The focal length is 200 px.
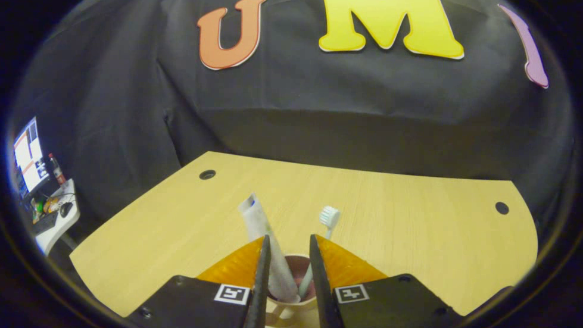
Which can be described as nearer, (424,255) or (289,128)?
(424,255)

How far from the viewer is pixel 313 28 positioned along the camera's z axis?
378mm

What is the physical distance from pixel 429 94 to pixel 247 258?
18.60 inches

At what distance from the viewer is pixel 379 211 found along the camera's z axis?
13.63 inches

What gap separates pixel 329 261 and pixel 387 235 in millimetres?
248

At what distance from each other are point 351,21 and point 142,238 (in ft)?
2.50

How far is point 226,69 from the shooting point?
0.53 m

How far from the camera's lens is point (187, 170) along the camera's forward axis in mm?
570

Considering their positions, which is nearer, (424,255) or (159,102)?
(424,255)

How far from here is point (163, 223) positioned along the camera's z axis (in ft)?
1.13

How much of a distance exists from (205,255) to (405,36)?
66.1 centimetres

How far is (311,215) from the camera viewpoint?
358 mm

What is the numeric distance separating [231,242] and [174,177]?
0.39 meters

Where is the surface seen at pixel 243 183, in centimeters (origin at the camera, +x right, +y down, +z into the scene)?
(-12.3, 5.6, 47.6)

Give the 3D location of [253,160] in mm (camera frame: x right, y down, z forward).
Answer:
(-119, -12, 585)

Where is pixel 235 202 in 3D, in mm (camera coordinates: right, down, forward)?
(-125, 99, 407)

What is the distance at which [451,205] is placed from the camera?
0.31 meters

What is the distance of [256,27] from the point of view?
430 mm

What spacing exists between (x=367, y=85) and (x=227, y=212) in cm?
45.4

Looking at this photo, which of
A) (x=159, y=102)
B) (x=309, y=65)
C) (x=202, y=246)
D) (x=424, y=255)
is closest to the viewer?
(x=424, y=255)

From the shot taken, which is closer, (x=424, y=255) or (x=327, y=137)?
(x=424, y=255)

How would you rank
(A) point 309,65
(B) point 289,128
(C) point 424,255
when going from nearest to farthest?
(C) point 424,255 → (A) point 309,65 → (B) point 289,128

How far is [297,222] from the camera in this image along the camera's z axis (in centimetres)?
34.2
